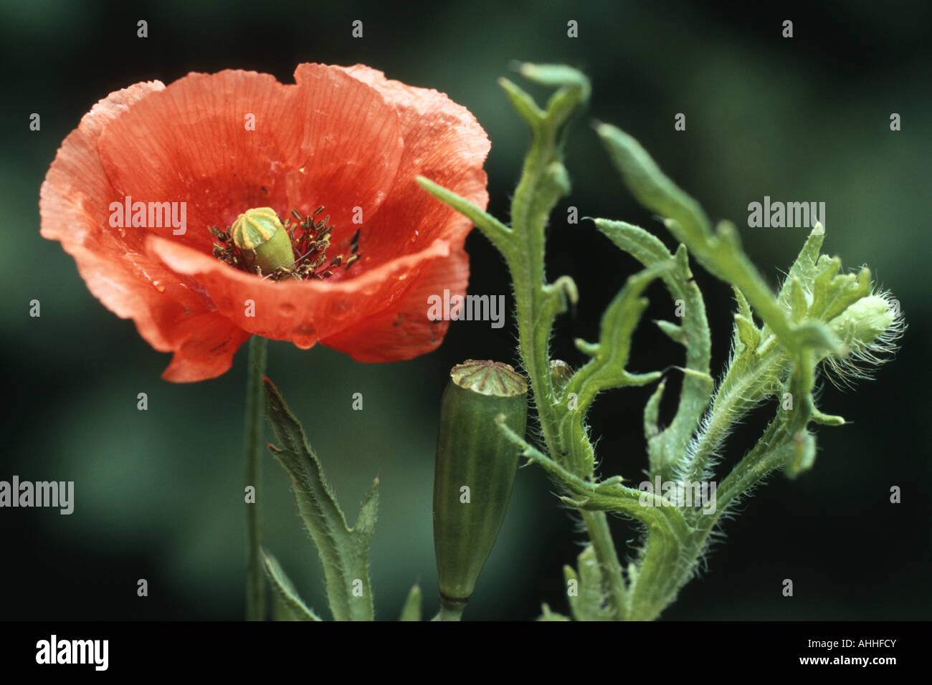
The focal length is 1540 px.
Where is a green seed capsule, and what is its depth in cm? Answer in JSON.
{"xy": [474, 471], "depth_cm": 13.2}
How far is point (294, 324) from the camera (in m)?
0.130
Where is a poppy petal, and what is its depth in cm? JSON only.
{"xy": [257, 148], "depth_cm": 14.9}
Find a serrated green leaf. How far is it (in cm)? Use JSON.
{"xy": [681, 334], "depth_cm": 13.3}
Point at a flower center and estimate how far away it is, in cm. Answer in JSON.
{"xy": [282, 245], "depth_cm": 14.6}
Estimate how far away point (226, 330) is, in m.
0.135
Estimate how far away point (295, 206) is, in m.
0.155
